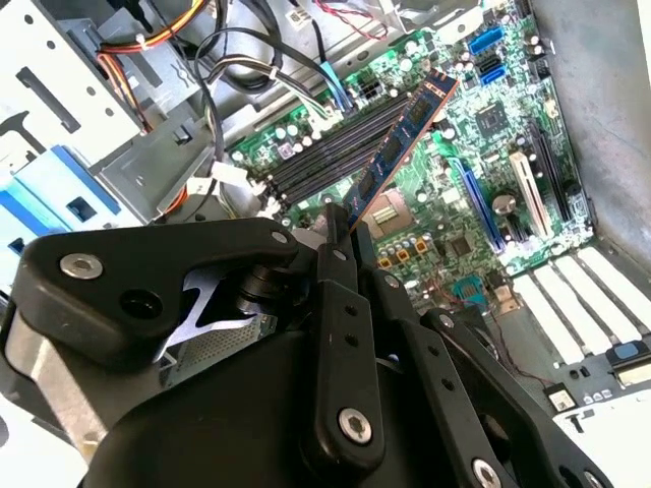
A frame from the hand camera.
Q: What is the depth value of the surface at (71, 371)? Use millimetres. A rough figure will do. Format: JSON
A: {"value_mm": 66}
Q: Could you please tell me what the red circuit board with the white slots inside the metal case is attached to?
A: The circuit board is actually green, and it is mounted inside the metal case.
Q: Between the ram seen at (402, 142) and the surface at (156, 35), how far is it? Use millimetres. A rough figure will do. Format: JSON
A: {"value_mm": 187}
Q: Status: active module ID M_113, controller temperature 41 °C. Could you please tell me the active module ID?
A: The active module ID is M_113.
Q: what depth is the surface at (156, 35) at
Use millimetres. A rough figure will do. Format: JSON
A: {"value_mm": 242}
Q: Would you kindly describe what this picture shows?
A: A black robotic gripper is holding a blue memory module over the inside of an open computer case, with cables and expansion slots in view.
